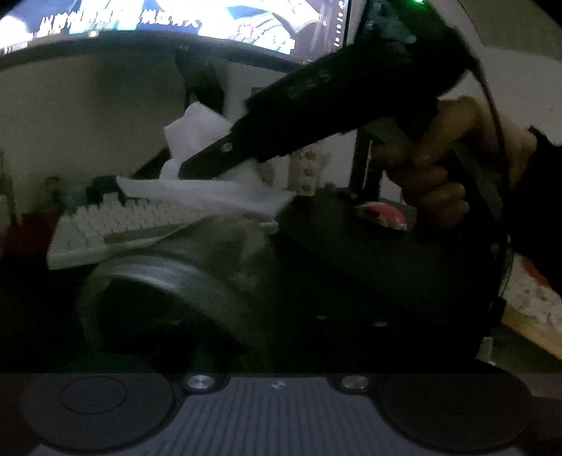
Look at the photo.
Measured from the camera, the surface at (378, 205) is 20.6 inches away.
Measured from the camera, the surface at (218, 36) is 11.6 inches away.
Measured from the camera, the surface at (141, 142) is 20.1 inches away.
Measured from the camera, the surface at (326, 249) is 14.2 inches away.
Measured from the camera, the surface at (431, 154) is 5.6 inches away.
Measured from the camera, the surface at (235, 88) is 23.4 inches away.
